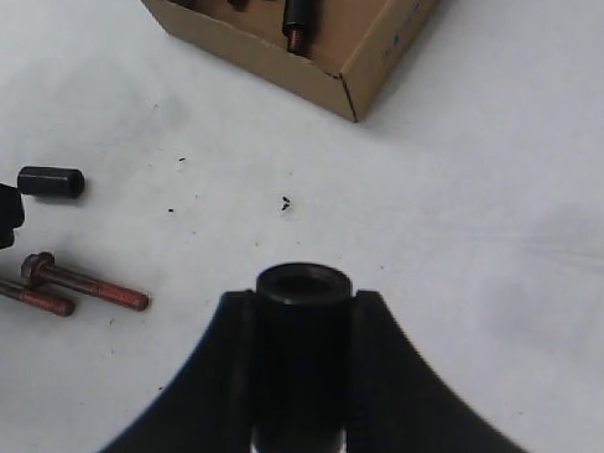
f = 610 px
**Question:** Relative to point 266,353, how far back does point 286,256 sit, in centimeters?
**Answer:** by 22.2 cm

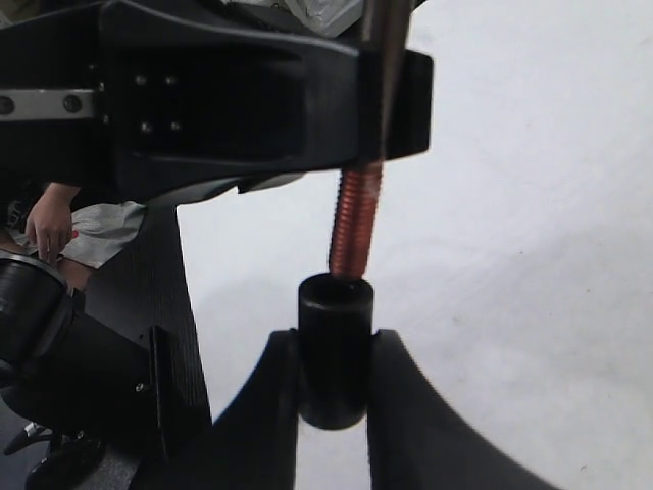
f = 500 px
**Question:** Relative to point 237,74, how far back does point 606,396 sit, in centimeters?
**Answer:** by 16.6 cm

